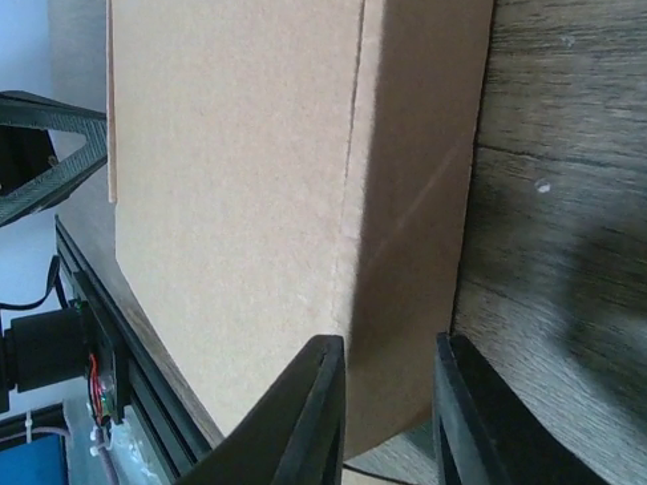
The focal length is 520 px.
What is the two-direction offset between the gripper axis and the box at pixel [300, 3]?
left by 1.8 cm, up by 5.9 cm
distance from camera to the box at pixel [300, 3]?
10.3 cm
